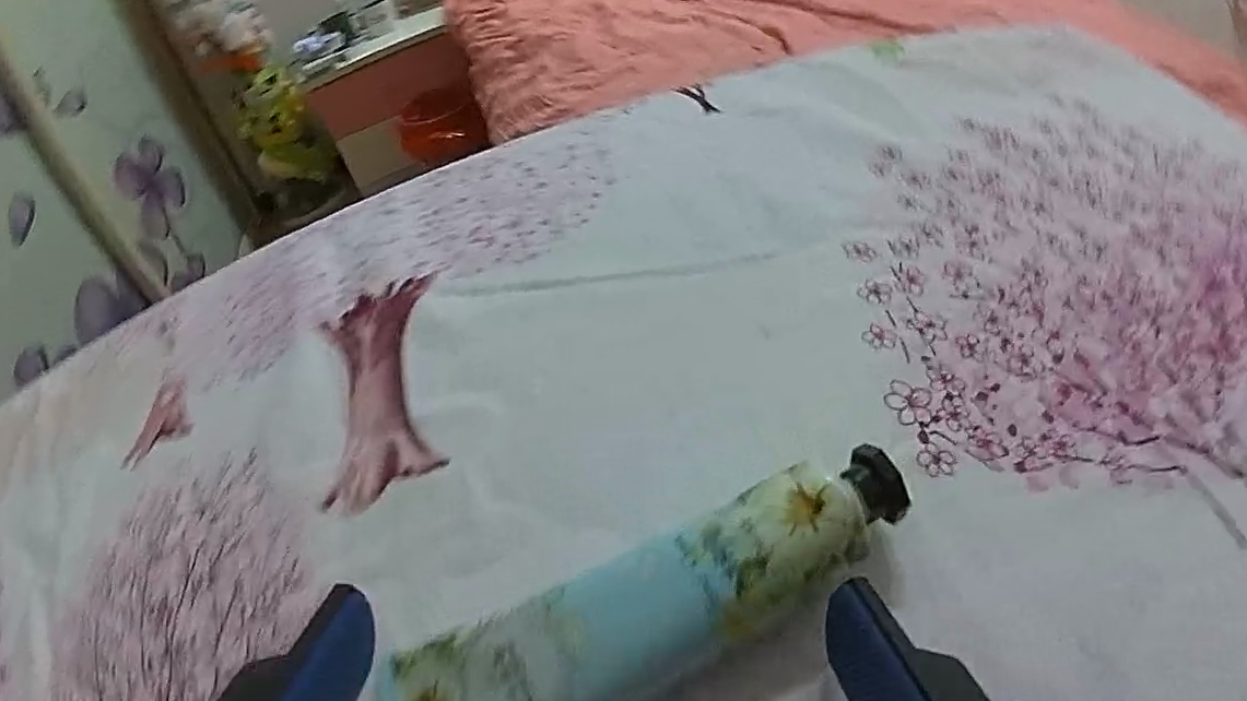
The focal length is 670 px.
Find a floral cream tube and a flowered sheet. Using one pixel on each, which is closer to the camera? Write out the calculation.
Floral cream tube: at (619, 629), depth ≈ 11.8 cm
Flowered sheet: at (717, 280), depth ≈ 19.0 cm
Comparison: 11.8 < 19.0
Closer to the camera: floral cream tube
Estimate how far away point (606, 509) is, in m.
0.150
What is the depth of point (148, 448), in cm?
20.6
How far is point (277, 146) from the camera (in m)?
1.682
